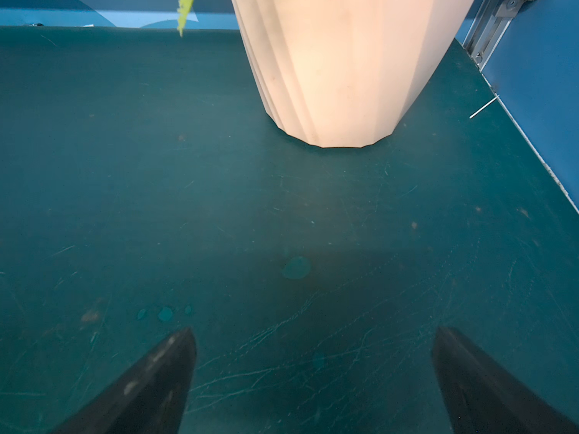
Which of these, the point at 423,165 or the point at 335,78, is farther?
the point at 423,165

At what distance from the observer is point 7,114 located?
0.248 m

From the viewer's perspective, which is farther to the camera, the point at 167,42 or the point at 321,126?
the point at 167,42

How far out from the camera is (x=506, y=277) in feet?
0.553

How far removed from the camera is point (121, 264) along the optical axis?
0.178m

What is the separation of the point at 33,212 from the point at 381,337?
249 millimetres

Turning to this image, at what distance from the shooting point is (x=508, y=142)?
23.2 centimetres

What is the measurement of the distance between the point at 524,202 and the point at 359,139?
0.475 ft

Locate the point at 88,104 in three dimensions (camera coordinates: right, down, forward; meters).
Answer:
(-0.189, -0.100, 0.256)

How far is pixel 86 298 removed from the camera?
16.9 cm

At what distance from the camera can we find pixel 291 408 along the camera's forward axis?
0.458 feet

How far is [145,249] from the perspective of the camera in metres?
0.183

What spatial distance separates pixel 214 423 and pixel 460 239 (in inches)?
7.38

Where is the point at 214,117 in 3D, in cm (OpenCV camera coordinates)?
(-7.0, -8.8, 24.6)

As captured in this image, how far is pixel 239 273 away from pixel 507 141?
10.75 inches

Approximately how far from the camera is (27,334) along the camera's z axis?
0.160 m

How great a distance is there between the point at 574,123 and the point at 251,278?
0.310 meters

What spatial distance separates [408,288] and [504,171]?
0.148 m

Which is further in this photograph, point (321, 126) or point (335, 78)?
point (321, 126)

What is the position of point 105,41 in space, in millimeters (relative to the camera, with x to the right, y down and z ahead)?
(-218, -196, 315)

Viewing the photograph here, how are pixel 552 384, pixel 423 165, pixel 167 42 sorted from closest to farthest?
pixel 552 384 < pixel 423 165 < pixel 167 42

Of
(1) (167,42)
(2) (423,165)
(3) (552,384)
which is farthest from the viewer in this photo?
(1) (167,42)

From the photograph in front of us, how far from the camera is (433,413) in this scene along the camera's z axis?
13.6cm
